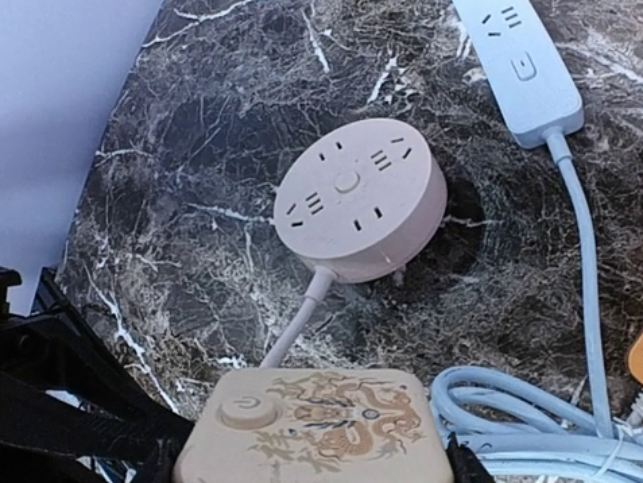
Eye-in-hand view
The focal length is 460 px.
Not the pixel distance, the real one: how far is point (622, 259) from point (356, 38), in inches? Estimated: 9.8 in.
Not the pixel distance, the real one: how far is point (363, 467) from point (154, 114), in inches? Estimated: 19.7 in.
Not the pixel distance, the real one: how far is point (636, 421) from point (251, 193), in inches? Estimated: 12.2 in.
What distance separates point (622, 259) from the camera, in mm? Point (622, 259) sits about 201 mm away.
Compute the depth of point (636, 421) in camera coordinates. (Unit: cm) The camera is 17.7 cm from point (636, 421).
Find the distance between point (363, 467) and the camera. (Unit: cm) Roughly 8.0 cm from the viewpoint.
